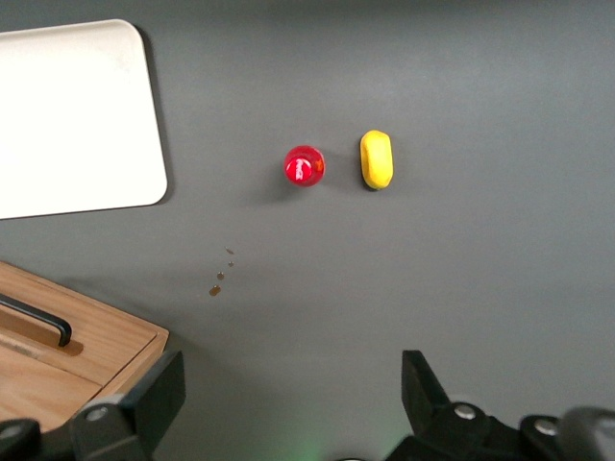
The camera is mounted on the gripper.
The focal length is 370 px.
Q: What depth does the camera see the bottle seen at (305, 166) at? No need to be exact. Reply in plain English.
A: Roughly 380mm.
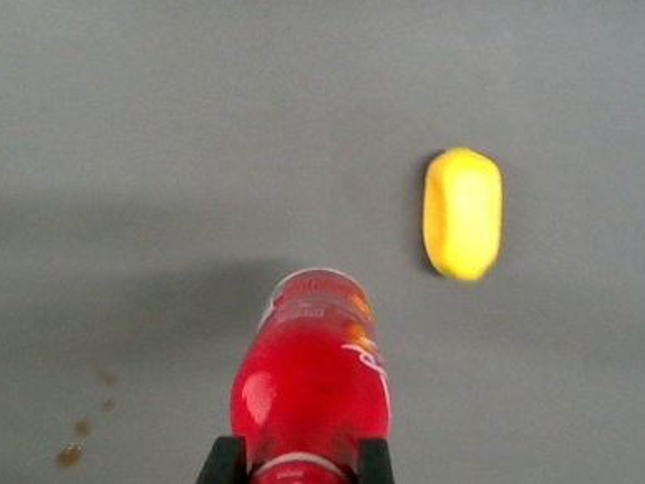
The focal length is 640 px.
Q: What depth does the camera see the bottle seen at (304, 403) at? No need to be exact. Reply in plain English.
A: Roughly 171mm.
